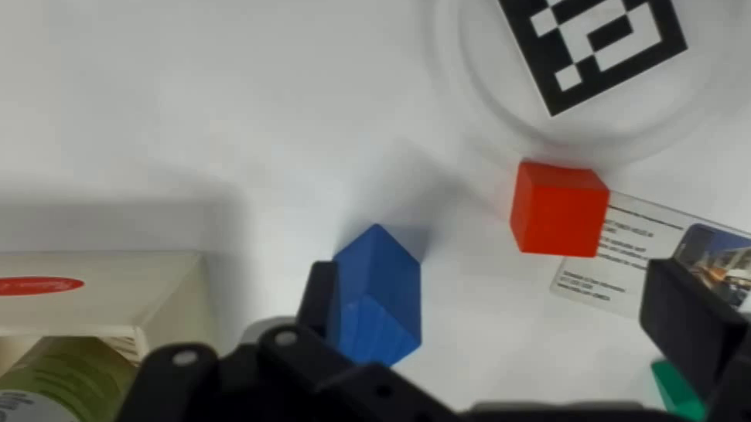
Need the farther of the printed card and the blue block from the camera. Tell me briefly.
I'd go with the printed card.
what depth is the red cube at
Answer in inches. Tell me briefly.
The depth is 8.4 in.
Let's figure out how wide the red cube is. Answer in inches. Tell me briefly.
1.4 in
